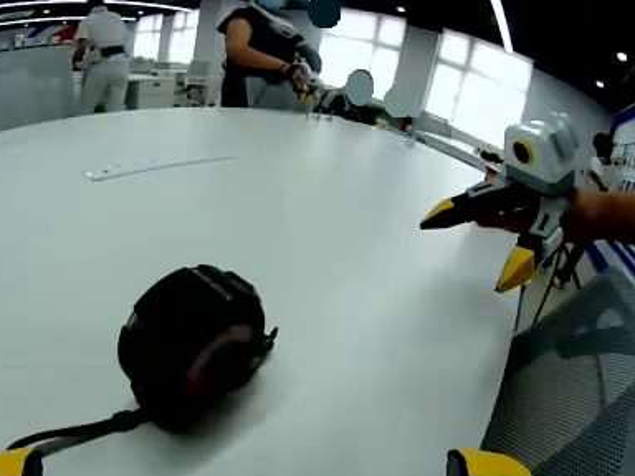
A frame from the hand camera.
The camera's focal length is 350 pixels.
Find the distance between pixel <500, 57> and the tape measure seen at <195, 344>. Tell me briefly. -> Looks like 6.177 m.
Which has the larger depth value, pixel <414, 146> or the tape measure seen at <195, 344>? Tell me briefly. -> Pixel <414, 146>.
From the camera, how far is pixel <500, 57>? Tell me briefly. -> Somewhere near 4.553 m.
Find the distance between pixel <139, 427> and the camera. Answer in a sentence. -> The depth is 0.163 m.
Estimate the camera's range to pixel <460, 65>. Tell me briefly. -> 4.925 m or so.
Give the depth of pixel <33, 194> relative to the camera. Tell me briefly. -> Estimated at 0.379 m.
